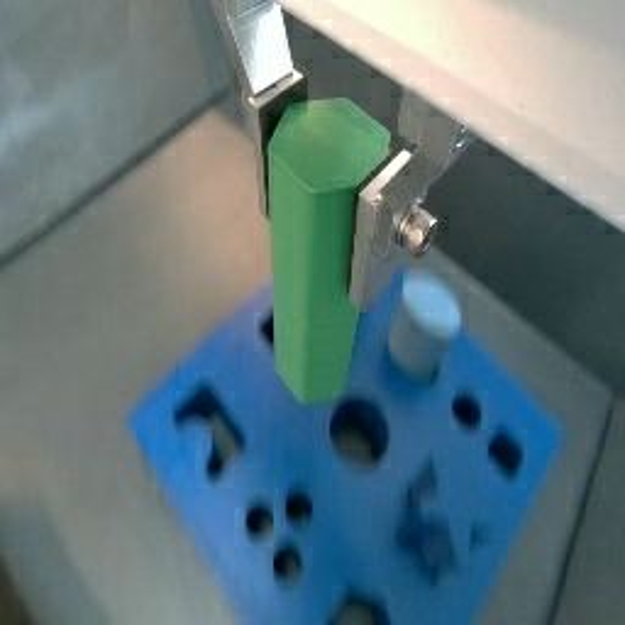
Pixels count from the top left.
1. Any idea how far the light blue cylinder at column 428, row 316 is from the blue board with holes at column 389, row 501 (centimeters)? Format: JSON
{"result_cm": 9.7}
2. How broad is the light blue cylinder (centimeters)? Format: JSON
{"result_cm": 4.4}
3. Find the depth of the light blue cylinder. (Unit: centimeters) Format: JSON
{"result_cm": 25.6}
